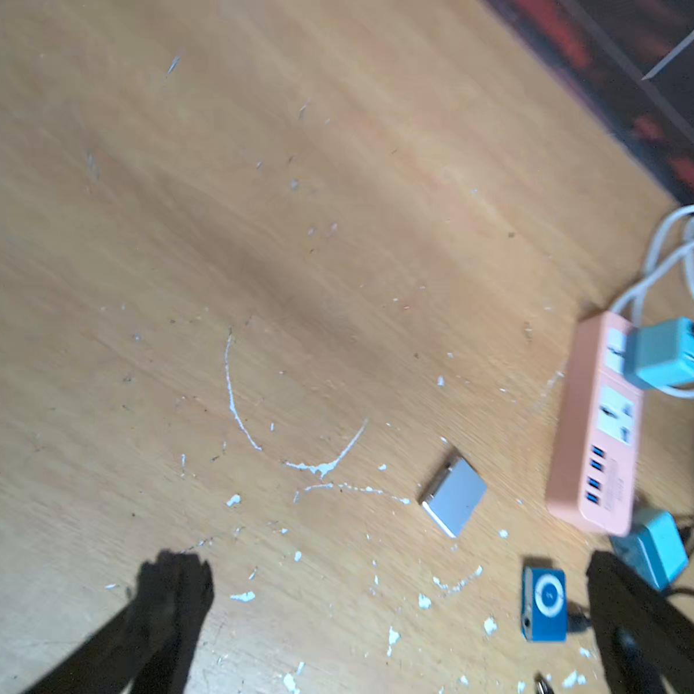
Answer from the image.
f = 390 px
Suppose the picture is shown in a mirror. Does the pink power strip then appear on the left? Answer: yes
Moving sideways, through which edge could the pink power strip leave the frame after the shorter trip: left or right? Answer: right
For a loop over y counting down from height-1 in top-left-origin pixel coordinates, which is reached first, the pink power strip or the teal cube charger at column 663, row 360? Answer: the pink power strip
